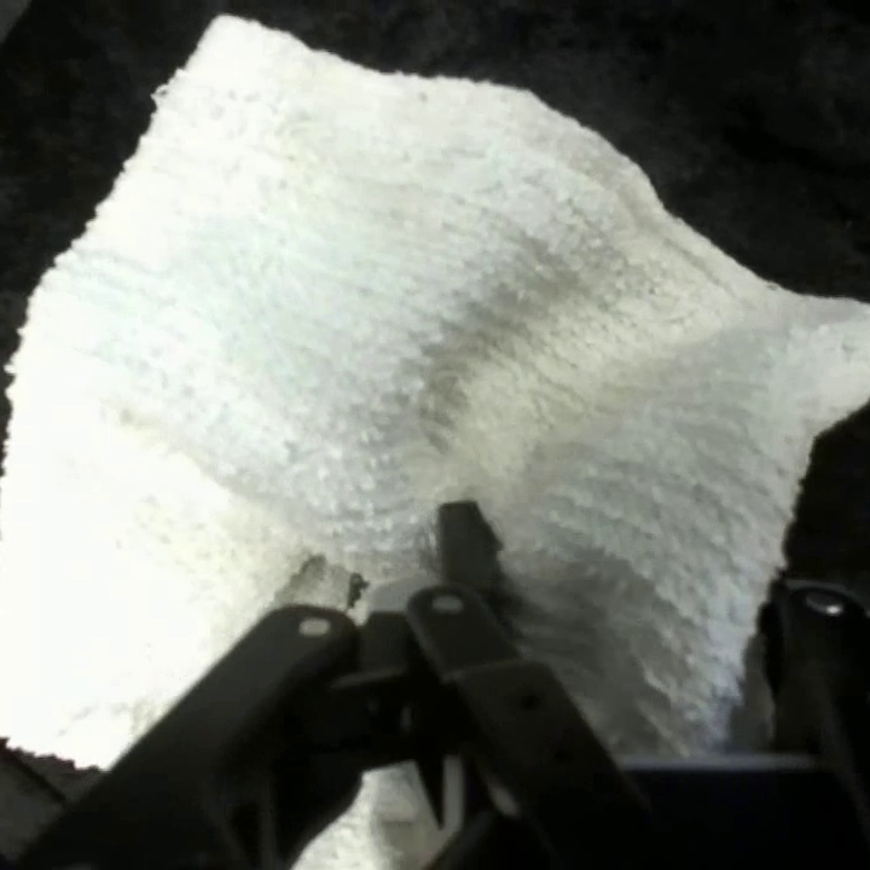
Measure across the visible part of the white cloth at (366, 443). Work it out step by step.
Real size ~ 13.0 cm
Edge pixels: (14, 355), (782, 548)
Size in the image = sqrt((782 - 14)**2 + (548 - 355)**2) = 792 px
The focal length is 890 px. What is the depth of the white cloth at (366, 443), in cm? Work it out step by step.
Depth = focal length * real size / size in the image = 890 * 13.0 / 792 = 14.6 cm
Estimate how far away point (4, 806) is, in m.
0.223
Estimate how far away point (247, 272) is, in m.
0.149
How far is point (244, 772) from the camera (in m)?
0.093
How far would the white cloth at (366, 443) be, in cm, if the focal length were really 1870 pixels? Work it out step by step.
Depth = focal length * real size / size in the image = 1870 * 13.0 / 792 = 30.7 cm
